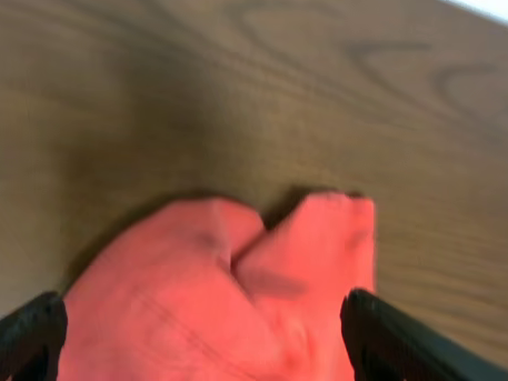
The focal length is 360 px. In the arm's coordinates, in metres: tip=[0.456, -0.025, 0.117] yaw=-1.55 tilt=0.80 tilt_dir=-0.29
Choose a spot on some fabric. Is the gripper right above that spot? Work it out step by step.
Fabric: at (206, 299)
Going straight down, the gripper lands at: (140, 298)
Offset right in the image ≈ 0.037 m
Offset up in the image ≈ 0.000 m
Image right, in the arm's axes = (cos(yaw), sin(yaw)) = (cos(-1.55), sin(-1.55)) = (0.021, -1.000)
Image up, in the arm's axes = (-sin(yaw), cos(yaw)) = (1.000, 0.021)
Move = offset right × image right + offset up × image up = 0.037 × (0.021, -1.000) + 0.000 × (1.000, 0.021) = (0.001, -0.037) m
New position = tip + move = (0.456, -0.025) + (0.001, -0.037) = (0.457, -0.062) m
Distance to move = √(0.001² + (-0.037)²) = 0.037 m
Lined up (within 0.02 m)? 0.037 ≥ 0.02, so no
